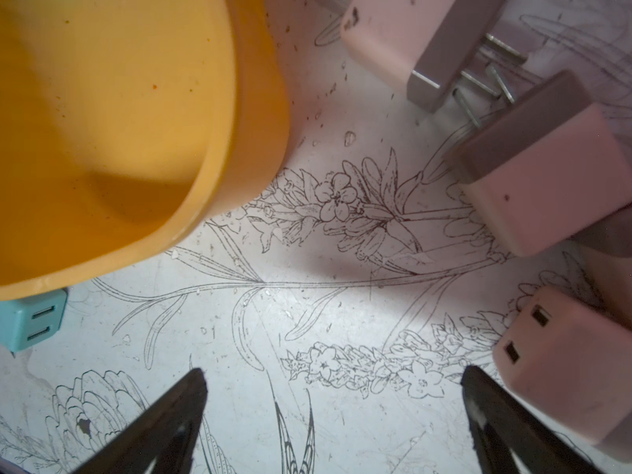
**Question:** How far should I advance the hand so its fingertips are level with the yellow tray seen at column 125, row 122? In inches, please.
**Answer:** 3.9 inches

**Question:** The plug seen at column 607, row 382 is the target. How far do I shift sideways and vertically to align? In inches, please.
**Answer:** right: 3.7 inches, up: 0.1 inches

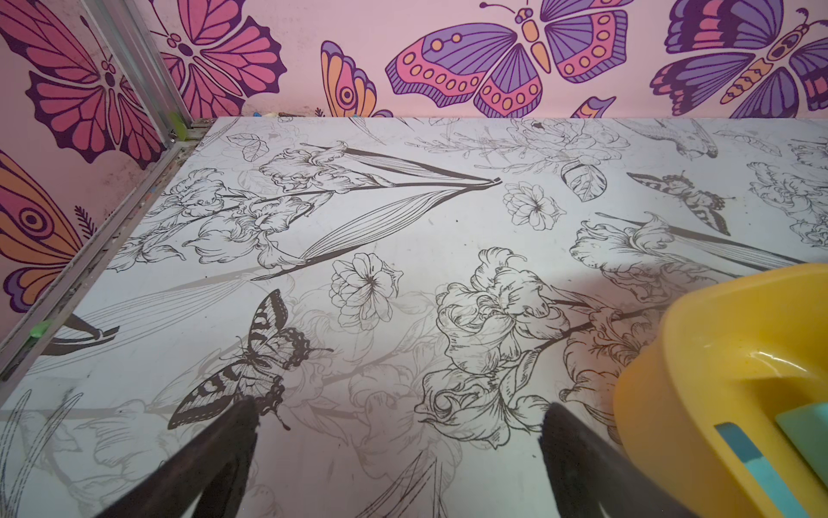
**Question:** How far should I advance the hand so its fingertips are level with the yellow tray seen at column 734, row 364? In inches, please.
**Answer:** 2.8 inches

